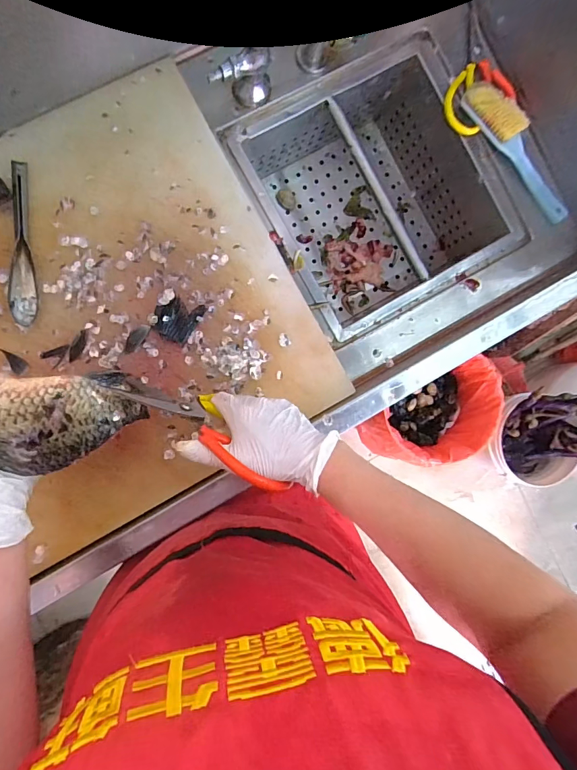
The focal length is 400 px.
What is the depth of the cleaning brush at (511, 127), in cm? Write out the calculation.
Edges: (470, 85), (568, 215)
Real size across the line of sight ≈ 22.9 cm
Size in the image = √((568 − 470)² + (215 − 85)²) = 163 px
Depth = focal length × real size ÷ size in the image = 400 × 22.9 ÷ 163 = 56.2 cm
